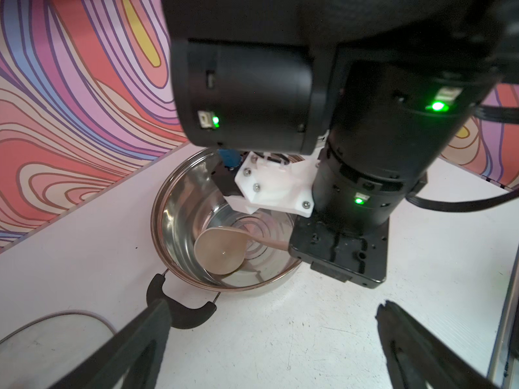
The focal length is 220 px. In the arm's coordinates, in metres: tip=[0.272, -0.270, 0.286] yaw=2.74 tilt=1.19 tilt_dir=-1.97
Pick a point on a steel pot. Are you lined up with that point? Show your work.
Steel pot: at (177, 202)
Going straight down, the gripper lands at: (276, 370)
Gap right in the image ≈ -0.164 m
Gap up in the image ≈ 0.204 m
Image right, in the arm's axes = (cos(yaw), sin(yaw)) = (cos(2.74), sin(2.74)) = (-0.920, 0.391)
Image up, in the arm's axes = (-sin(yaw), cos(yaw)) = (-0.391, -0.920)
Move = gap right * image right + gap up * image up = -0.164 * (-0.920, 0.391) + 0.204 * (-0.391, -0.920) = (0.071, -0.252) m
Target = tip + move = (0.272, -0.270) + (0.071, -0.252) = (0.343, -0.522) m
Distance to move = sqrt(0.071^2 + (-0.252)^2) = 0.262 m
Lined up (within 0.02 m)? 0.262 >= 0.02, so no
